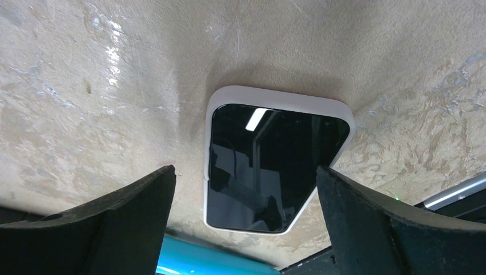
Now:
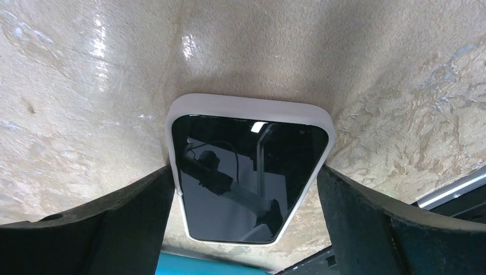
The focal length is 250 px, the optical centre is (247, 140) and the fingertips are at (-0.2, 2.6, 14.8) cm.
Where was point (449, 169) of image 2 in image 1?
[455, 170]
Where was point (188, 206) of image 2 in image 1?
[209, 193]
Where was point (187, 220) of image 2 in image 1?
[207, 206]
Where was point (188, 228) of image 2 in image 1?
[206, 214]
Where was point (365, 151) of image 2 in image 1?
[379, 147]
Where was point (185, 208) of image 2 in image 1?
[208, 194]
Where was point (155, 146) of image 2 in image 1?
[189, 131]
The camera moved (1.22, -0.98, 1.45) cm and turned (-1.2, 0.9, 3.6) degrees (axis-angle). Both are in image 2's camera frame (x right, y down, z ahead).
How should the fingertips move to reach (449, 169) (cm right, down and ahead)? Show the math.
Same point in image 1: (455, 170)
Lens distortion: small
With the camera's turn undone = (455, 170) rotated by (1.2, -0.9, -3.6) degrees = (449, 152)
Disparity in y = 152 − 169 = -17 px
Pixels from centre = 152 − 140 = 12 px
Depth = (focal length × move down − pixels from centre × move ahead) ÷ disparity = (250 × (-0.98) − 12 × 1.45) ÷ (-17) = (-245 − 17.4) ÷ (-17) = -262.4 ÷ (-17) = 15.4 cm
Right of the camera ≈ 12.7 cm
Down from the camera ≈ 1.8 cm
From the fingertips = (right, down, depth) − fingertips = (12.7, 1.8, 15.4) − (-0.2, 2.6, 14.8) = (12.9, -0.8, 0.6) cm
Would the fingertips close on that exact spot? no
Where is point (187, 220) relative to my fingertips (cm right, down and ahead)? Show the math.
Same point in image 1: (207, 206)
Lens distortion: small
With the camera's turn undone = (207, 206) rotated by (1.2, -0.9, -3.6) degrees = (207, 203)
Disparity in x = 207 − 187 = 20 px
Pixels from centre = 207 − 247 = -40 px
Depth = (focal length × move right − pixels from centre × move ahead) ÷ disparity = (250 × 1.22 − (-40) × 1.45) ÷ 20 = (305 − (-58)) ÷ 20 = 363 ÷ 20 = 18.1 cm
Right of the camera = (x − centre x) × depth ÷ focal length = (187 − 247) × 18.1 ÷ 250 = -4.3 cm
Down from the camera = (y − centre y) × depth ÷ focal length = (220 − 140) × 18.1 ÷ 250 = 5.8 cm
From the fingertips = (right, down, depth) − fingertips = (-4.3, 5.8, 18.1) − (-0.2, 2.6, 14.8) = (-4.1, 3.2, 3.3) cm
Would the fingertips close on that exact spot? no
